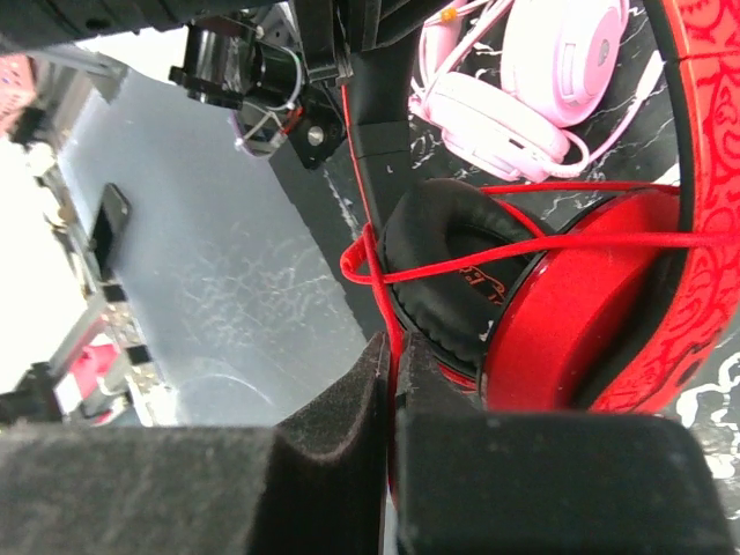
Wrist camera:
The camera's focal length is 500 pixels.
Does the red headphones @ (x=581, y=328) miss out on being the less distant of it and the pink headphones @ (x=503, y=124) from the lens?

no

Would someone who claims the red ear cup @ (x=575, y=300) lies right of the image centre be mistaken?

no

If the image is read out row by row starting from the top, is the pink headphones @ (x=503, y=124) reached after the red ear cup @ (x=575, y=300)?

no

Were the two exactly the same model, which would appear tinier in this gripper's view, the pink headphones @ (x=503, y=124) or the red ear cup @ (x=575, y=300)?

the pink headphones

